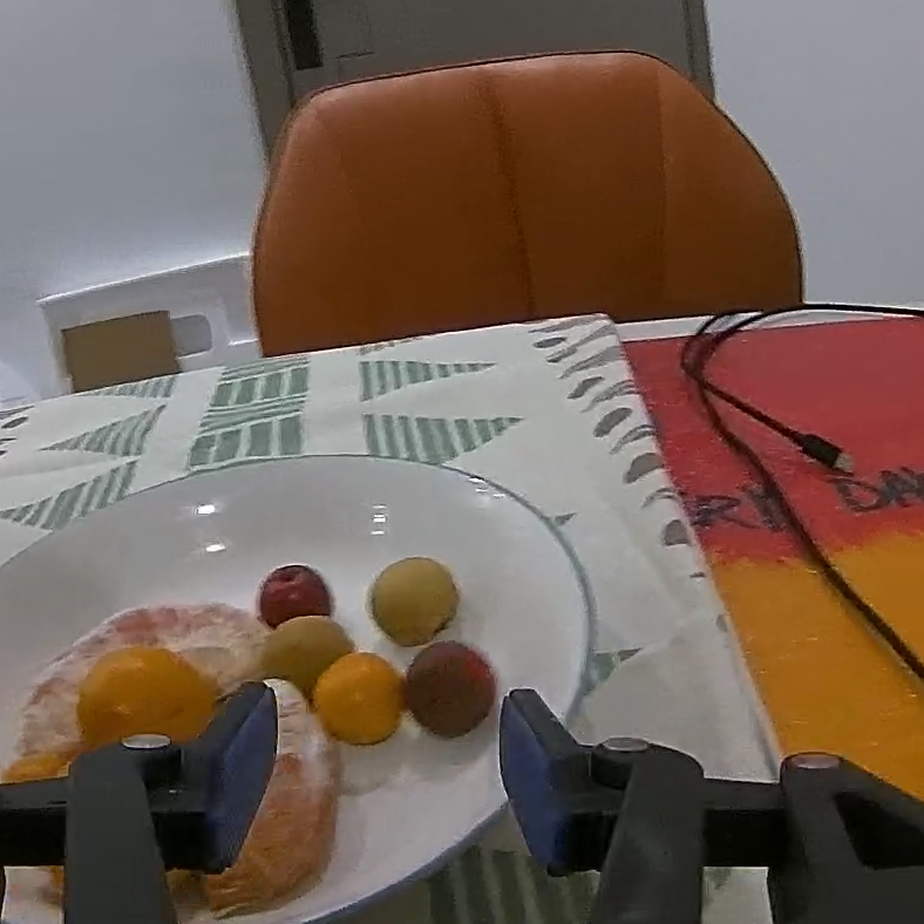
1. Which side of the image centre has room free of the red fruit at (289, 591), right or left?
Right.
2. Should a planner that only sees the right half of the picture be able to grasp the white plate at (197, 538)?
No.
3. To drag the white plate at (197, 538) toward the centre of the photo, which way should it be pulled, right or left?
Right.
4. If you subtract the horizontal image position of the red fruit at (289, 591) from that of the brown fruit at (452, 681), measured from the left edge, is the result positive?
Yes.
